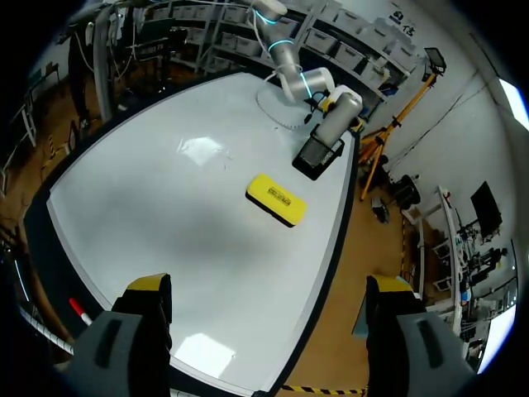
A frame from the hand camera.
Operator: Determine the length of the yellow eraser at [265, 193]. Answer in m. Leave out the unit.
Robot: 0.111
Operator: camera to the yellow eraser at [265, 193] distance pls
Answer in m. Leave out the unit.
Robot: 0.308
